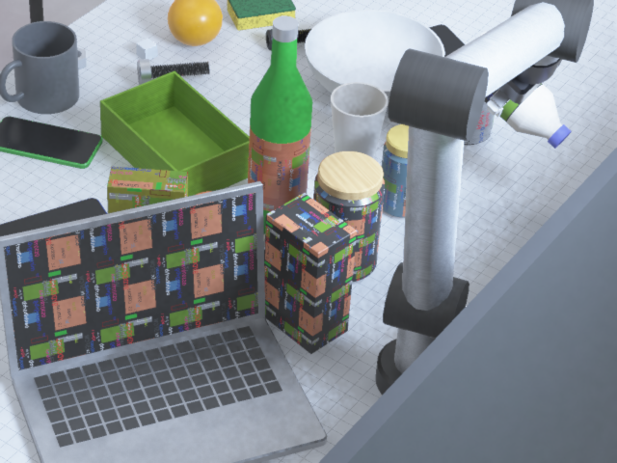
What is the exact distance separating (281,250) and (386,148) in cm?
26.9

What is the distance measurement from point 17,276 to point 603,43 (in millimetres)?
1054

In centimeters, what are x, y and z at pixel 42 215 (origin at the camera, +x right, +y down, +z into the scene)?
(-33.8, -2.0, 219.5)

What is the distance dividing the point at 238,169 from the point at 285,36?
28.7 cm

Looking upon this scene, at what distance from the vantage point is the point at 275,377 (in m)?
2.00

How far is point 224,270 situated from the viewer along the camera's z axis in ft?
6.59

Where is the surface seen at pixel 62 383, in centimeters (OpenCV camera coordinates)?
(-28.2, 17.4, 197.2)

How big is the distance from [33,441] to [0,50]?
1844 millimetres

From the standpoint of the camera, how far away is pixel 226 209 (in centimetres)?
196.4

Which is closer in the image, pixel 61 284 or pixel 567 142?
pixel 61 284

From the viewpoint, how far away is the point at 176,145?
7.625 ft

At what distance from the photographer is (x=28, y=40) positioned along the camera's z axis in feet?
7.79

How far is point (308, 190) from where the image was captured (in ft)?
7.45

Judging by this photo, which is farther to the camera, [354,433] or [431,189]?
[431,189]

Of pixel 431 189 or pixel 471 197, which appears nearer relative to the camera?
pixel 431 189

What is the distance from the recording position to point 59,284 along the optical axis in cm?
193.1

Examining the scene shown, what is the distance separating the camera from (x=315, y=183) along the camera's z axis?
207.8 centimetres
